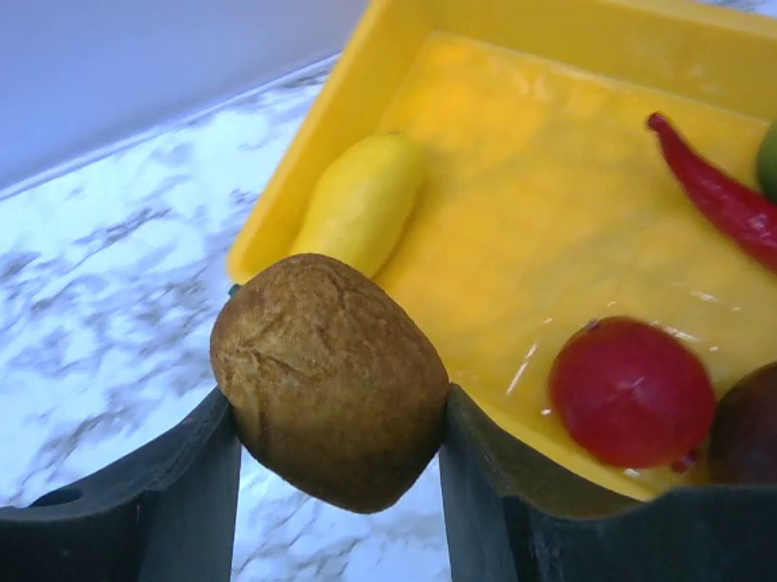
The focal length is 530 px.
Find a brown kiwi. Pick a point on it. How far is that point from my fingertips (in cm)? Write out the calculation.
Where the fingertips would meet: pixel (346, 396), depth ≈ 14.9 cm
Brown kiwi: pixel (327, 381), depth ≈ 11.2 cm
Ahead = object depth - fingertip depth = 11.2 - 14.9 = -3.7 cm
Right of the fingertips ≈ -0.2 cm
Down from the fingertips ≈ -0.8 cm
Total distance = √(ahead² + right² + down²) = √((-3.7)² + (-0.2)² + (-0.8)²) = 3.8 cm
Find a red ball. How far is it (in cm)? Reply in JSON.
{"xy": [630, 391], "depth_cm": 23.8}
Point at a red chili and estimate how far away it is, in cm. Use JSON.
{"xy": [729, 202], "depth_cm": 28.0}
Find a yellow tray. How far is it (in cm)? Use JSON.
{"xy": [340, 121], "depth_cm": 34.8}
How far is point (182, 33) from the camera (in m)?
0.38
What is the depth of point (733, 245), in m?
0.30
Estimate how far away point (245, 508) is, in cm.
6.7
